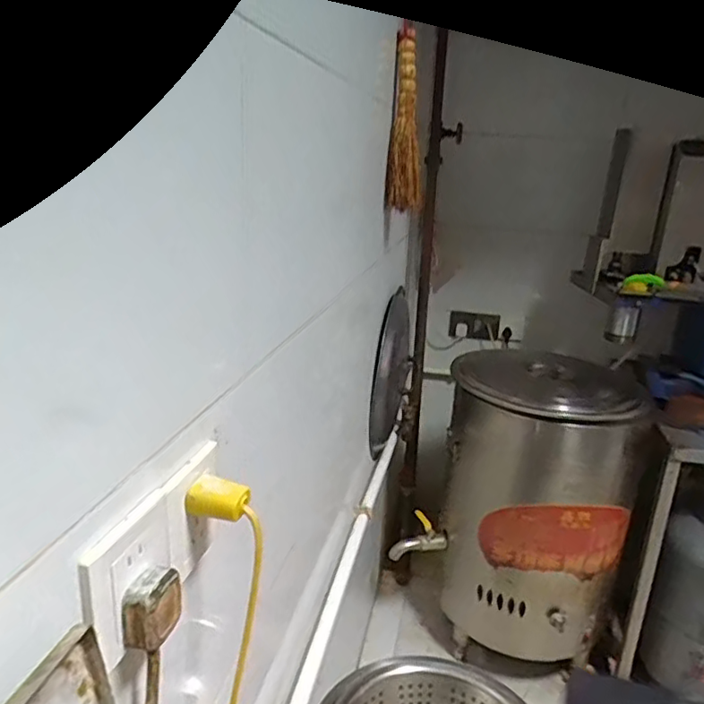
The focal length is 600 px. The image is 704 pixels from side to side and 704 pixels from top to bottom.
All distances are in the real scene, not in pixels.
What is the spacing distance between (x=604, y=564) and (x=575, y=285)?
839mm

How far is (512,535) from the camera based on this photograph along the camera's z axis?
4.801 ft

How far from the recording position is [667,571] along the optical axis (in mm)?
1461

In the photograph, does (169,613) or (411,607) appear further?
(411,607)

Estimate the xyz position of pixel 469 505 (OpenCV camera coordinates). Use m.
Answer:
(0.308, 0.402, 1.562)

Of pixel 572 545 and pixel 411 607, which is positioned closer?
pixel 572 545

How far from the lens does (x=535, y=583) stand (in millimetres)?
1503

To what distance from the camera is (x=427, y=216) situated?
1.77 metres

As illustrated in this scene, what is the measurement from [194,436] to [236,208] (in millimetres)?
675

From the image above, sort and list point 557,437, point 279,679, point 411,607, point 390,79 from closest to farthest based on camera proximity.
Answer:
point 279,679 < point 390,79 < point 557,437 < point 411,607

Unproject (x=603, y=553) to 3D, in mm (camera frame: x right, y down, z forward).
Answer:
(618, 495, 1468)

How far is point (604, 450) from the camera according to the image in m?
1.39

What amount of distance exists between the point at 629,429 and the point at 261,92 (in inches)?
42.33

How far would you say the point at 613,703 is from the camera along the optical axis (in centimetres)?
35.9

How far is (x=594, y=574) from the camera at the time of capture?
1.49 m

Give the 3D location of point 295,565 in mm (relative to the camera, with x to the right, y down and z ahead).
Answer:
(-98, 368, 1028)

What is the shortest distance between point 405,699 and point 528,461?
2.121ft

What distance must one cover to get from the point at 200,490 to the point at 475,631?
1406mm

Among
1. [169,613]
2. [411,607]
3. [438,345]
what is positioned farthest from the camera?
[438,345]

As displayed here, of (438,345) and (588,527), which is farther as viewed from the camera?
(438,345)

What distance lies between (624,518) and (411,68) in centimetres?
114.6

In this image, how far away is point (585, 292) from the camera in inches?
73.58

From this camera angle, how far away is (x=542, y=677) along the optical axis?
166.7cm
